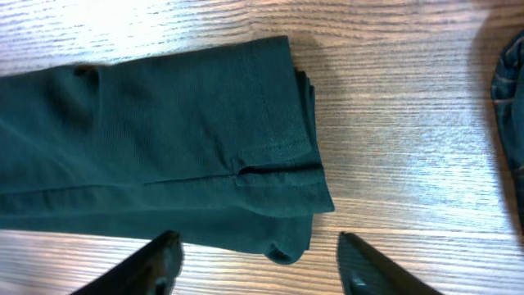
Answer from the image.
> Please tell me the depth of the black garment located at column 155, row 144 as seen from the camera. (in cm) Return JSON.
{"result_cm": 15.4}
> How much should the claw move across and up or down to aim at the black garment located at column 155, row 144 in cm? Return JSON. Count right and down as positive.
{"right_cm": -6.1, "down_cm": -0.8}
